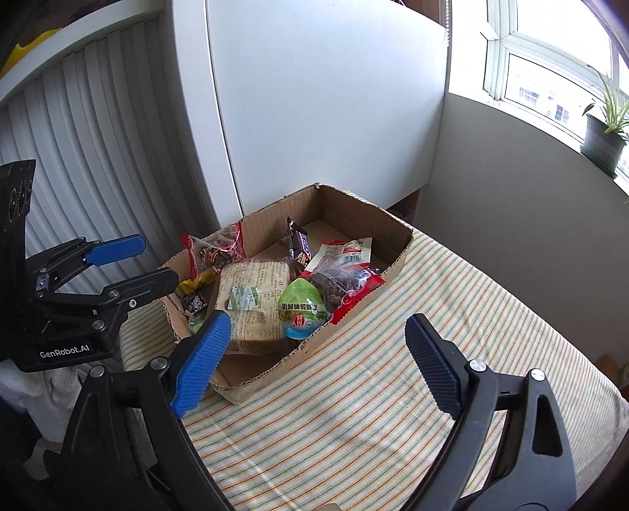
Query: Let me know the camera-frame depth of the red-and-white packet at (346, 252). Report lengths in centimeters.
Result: 27.5 cm.
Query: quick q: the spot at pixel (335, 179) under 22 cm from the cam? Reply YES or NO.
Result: NO.
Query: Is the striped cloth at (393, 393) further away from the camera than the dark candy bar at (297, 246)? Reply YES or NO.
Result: NO.
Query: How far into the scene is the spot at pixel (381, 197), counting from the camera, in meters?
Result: 0.578 m.
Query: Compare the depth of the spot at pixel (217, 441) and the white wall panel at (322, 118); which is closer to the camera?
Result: The spot at pixel (217, 441).
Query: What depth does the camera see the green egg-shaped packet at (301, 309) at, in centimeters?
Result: 19.3 cm.
